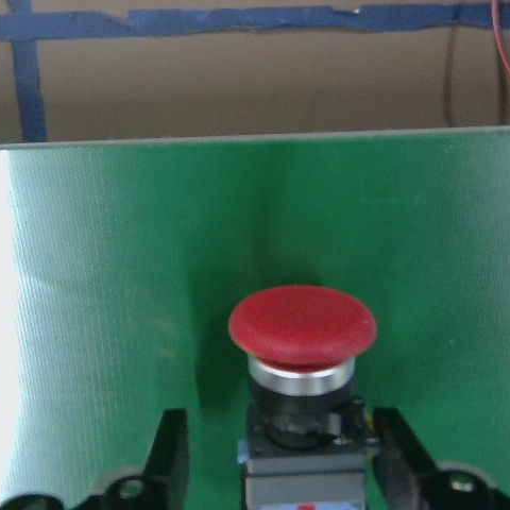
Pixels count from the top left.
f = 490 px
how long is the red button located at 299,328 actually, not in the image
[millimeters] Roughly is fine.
38
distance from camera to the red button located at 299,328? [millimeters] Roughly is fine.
125
